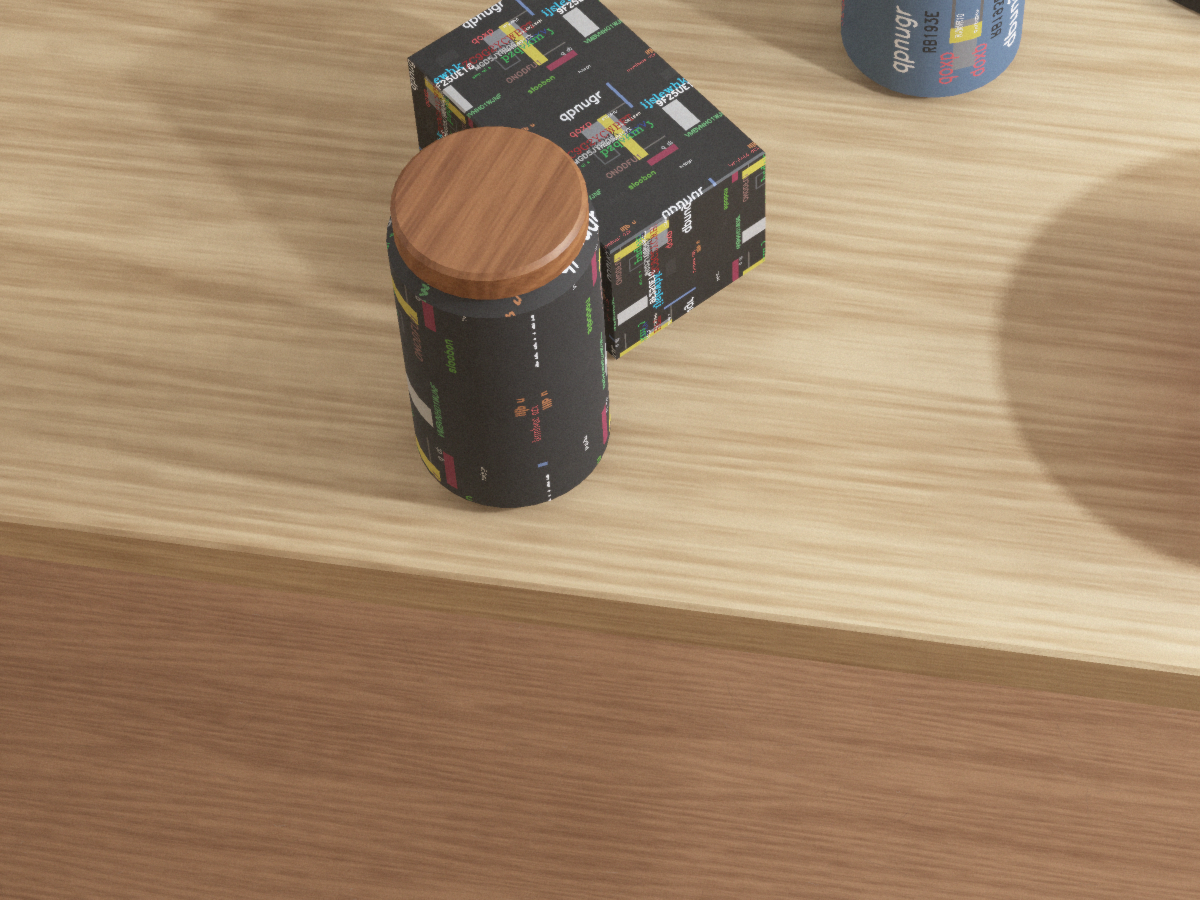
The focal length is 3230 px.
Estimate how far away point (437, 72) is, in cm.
130.4
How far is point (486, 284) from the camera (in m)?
1.148
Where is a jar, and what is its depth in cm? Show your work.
Location: (501, 315)
Endpoints: (400, 331), (602, 302)
Span in pixels = √((602 − 400)² + (331 − 302)²) = 204 px
True span ≈ 7.6 cm
Distance from the camera = focal length × true span ÷ span in pixels = 3230 × 7.6 ÷ 204 = 120.3 cm
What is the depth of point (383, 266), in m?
1.339
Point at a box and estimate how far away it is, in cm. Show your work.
Location: (622, 141)
Endpoints: (468, 20), (721, 289)
Span in pixels = √((721 − 468)² + (289 − 20)²) = 369 px
True span ≈ 15.1 cm
Distance from the camera = focal length × true span ÷ span in pixels = 3230 × 15.1 ÷ 369 = 132.2 cm
